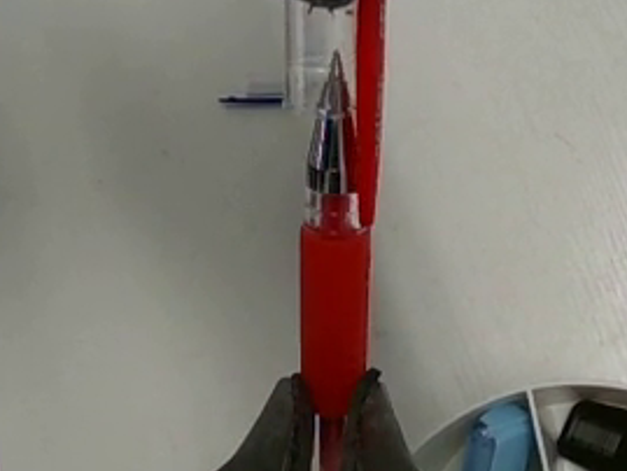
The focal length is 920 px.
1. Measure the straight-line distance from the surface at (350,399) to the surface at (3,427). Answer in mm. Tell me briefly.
364 mm
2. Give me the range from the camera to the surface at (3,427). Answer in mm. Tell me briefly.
Roughly 453 mm.
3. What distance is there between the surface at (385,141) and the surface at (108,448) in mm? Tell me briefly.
I'd say 194 mm.
